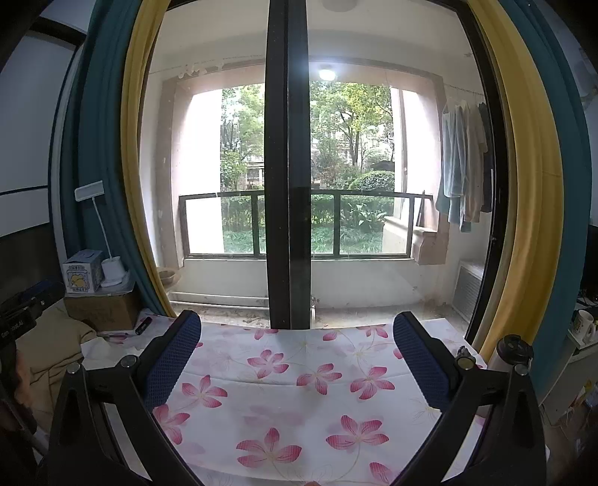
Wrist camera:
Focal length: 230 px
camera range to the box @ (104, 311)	50.3 centimetres
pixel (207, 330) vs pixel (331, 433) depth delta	32.2 centimetres
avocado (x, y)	not in frame
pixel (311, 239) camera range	66.5 centimetres
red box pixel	not in the image
